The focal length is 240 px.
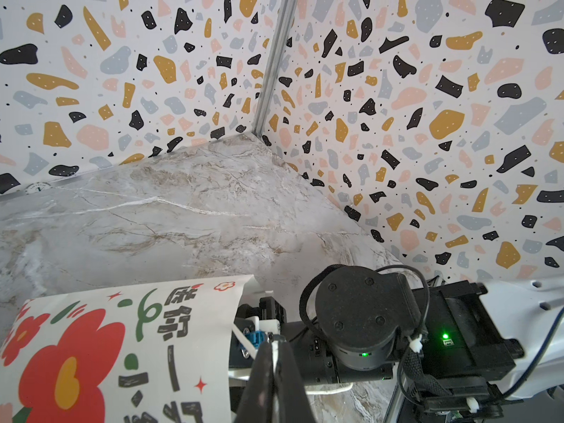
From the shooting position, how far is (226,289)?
201 millimetres

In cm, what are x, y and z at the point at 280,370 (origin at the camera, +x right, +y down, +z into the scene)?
(-0.1, 4.9, 7.5)

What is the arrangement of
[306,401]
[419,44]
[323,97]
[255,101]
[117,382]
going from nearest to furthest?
[306,401] < [117,382] < [419,44] < [323,97] < [255,101]

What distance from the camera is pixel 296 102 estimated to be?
2.514ft

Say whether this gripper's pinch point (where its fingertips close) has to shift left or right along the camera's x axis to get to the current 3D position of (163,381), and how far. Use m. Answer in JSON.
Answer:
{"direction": "left", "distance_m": 0.080}

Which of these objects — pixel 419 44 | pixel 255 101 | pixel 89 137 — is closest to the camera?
pixel 89 137

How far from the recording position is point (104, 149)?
0.533 metres

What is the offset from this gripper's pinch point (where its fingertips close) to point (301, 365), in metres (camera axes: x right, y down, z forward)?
(0.020, 0.077, 0.121)

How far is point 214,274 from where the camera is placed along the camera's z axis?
1.483 feet

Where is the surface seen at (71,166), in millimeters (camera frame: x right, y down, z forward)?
(-449, -90, 502)

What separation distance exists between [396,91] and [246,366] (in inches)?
25.50

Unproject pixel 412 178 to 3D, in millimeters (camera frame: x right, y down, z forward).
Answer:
(346, -79, 637)

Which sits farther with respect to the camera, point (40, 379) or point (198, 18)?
point (198, 18)

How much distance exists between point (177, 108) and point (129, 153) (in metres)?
0.159

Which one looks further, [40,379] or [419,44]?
[419,44]

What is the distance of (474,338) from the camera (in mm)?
187

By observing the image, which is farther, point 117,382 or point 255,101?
point 255,101

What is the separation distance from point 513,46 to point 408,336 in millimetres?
592

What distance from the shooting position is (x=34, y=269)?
361mm

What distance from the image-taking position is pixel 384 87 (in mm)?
609

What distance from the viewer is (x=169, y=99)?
1.896ft

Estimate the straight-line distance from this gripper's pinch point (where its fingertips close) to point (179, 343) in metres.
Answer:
0.114

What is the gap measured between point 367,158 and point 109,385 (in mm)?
694

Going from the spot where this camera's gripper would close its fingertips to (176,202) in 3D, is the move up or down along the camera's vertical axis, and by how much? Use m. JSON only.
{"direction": "up", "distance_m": 0.074}

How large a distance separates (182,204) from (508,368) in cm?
55.1

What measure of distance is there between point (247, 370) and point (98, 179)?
0.528 metres

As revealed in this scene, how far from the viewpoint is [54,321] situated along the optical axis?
0.200 meters
